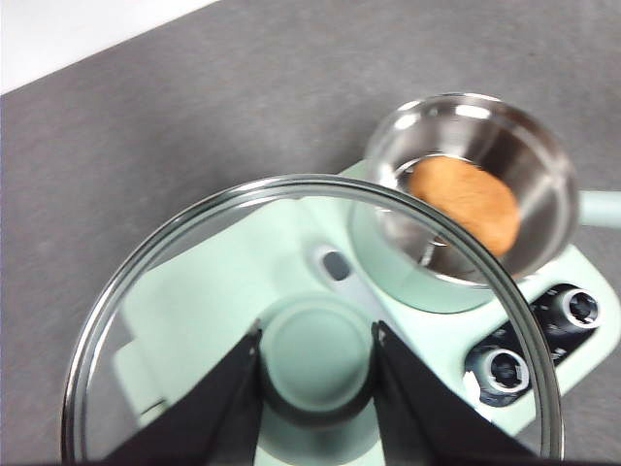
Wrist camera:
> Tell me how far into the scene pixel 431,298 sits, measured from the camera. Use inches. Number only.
13.0
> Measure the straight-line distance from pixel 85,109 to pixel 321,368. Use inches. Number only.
19.6
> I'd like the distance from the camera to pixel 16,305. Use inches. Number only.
16.0
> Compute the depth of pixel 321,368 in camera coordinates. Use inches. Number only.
4.1
